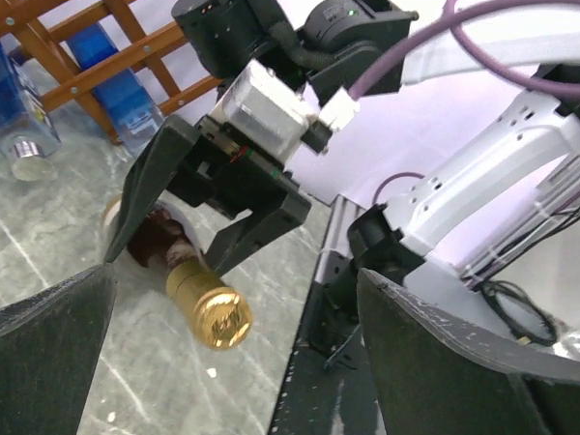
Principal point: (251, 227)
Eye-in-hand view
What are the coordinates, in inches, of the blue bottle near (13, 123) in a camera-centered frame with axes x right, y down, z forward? (-9.3, -4.0, 16.0)
